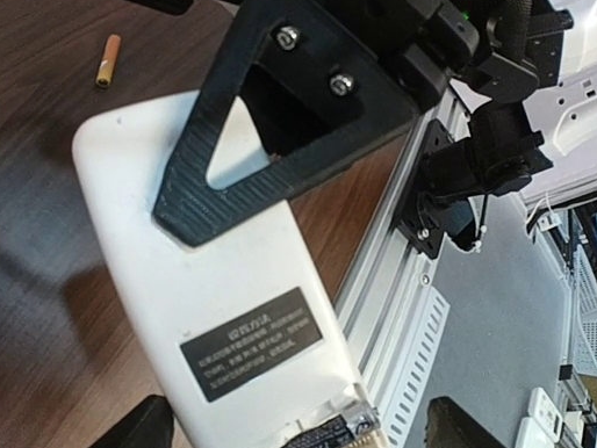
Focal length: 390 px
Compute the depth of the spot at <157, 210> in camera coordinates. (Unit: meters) about 0.089 meters
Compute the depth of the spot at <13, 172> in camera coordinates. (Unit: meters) about 0.191 meters
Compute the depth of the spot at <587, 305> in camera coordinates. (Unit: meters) about 0.800 meters
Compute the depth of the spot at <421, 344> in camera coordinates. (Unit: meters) about 0.356 meters
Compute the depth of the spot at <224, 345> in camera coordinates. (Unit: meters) about 0.094 meters
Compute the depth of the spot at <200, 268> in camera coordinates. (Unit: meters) about 0.095 meters
